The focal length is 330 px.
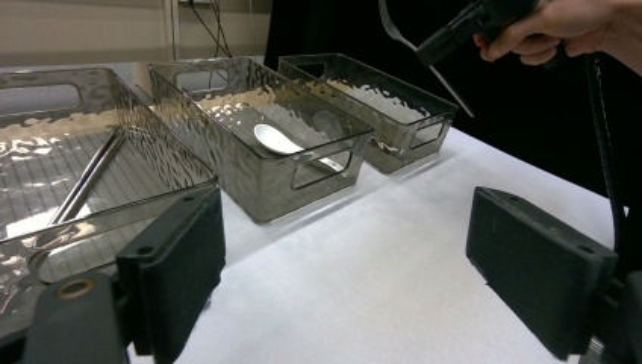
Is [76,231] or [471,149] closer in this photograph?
[76,231]

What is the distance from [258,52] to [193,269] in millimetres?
2042

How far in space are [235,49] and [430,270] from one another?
1.814 metres

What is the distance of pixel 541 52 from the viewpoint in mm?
345

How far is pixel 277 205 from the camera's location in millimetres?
322

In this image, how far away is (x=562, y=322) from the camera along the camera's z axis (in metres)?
0.069

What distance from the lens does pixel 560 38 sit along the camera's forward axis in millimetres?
332

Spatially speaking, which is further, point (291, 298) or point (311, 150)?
point (311, 150)

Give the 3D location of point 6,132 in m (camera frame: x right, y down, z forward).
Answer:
(-0.339, -0.053, 0.352)

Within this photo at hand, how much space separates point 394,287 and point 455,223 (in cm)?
13.8

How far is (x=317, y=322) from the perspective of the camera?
250 mm

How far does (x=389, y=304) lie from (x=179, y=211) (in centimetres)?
23.4

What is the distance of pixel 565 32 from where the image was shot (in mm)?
314

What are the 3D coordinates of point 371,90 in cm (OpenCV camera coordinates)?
(9.3, -16.9, 60.3)

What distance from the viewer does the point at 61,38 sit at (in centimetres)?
122.1

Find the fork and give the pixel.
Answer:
(391, 31)

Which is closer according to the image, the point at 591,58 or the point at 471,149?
the point at 591,58

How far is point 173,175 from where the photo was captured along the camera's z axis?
316mm
